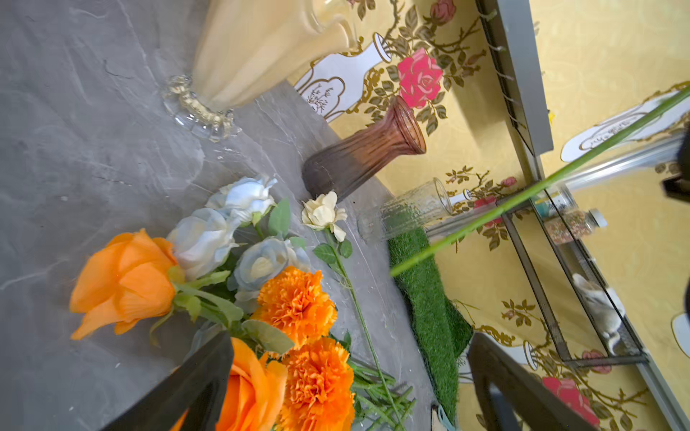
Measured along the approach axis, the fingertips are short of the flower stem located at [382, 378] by 18.2 cm.
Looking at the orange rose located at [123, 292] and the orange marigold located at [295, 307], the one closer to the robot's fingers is the orange marigold.
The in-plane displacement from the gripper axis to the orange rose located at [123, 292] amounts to 15.2 cm left and 3.3 cm down.
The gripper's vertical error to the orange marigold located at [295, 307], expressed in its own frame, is 7.8 cm down.
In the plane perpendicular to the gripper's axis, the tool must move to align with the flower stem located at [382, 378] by 6.0 cm right and 33.9 cm down.
